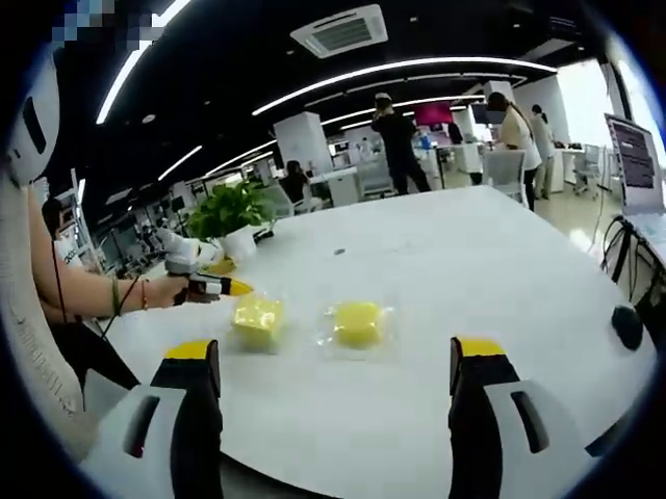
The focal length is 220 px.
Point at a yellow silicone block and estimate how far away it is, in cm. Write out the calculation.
Pixel: (357, 317)
Opposite edges: (335, 324), (381, 324)
Size in the image = 381 − 335 = 46 px
Actual size ≈ 7.4 cm
Depth = focal length × actual size ÷ size in the image = 220 × 7.4 ÷ 46 = 35.4 cm
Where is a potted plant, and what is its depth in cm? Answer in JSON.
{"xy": [225, 217], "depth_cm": 72.6}
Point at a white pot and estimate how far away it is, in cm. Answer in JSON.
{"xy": [239, 244], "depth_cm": 82.7}
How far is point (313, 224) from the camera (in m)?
1.065
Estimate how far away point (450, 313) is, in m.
0.326
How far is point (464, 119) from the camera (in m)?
5.083
